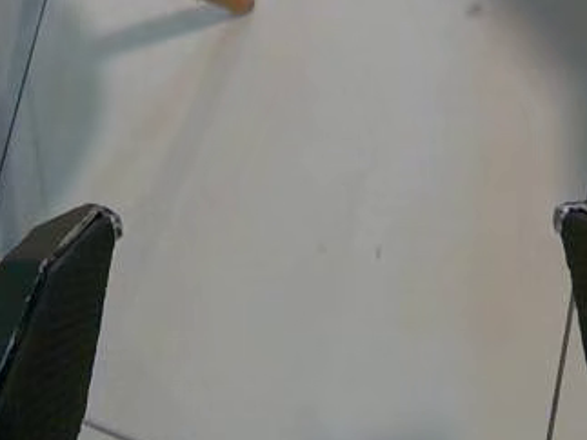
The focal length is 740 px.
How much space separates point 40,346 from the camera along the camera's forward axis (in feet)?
0.266

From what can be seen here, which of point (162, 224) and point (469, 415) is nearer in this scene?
point (469, 415)

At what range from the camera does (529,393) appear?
21.25 inches

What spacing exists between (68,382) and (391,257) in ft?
1.736

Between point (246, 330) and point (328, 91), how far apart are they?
8.78 inches

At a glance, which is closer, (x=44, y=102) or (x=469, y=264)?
(x=469, y=264)

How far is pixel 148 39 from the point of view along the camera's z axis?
0.786 meters

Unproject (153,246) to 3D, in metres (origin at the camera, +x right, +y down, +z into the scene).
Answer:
(-0.136, 0.025, 0.723)

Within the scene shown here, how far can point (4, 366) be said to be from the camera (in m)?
0.074

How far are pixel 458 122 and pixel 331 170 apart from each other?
4.59 inches

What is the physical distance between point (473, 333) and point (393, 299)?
6.9cm

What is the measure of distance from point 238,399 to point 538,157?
0.317 metres

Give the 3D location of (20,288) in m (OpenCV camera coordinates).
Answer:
(-0.030, 0.007, 0.082)

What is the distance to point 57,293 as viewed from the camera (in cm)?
8.6

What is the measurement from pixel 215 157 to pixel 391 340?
24.7 cm

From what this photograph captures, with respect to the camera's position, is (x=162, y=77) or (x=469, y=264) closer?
(x=469, y=264)

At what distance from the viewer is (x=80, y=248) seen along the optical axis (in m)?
0.096

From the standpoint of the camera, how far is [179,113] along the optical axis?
2.441 ft

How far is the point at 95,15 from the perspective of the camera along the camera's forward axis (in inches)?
32.68

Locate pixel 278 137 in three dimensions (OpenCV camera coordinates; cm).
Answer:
(-1.4, -7.7, 68.0)

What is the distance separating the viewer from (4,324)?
78mm
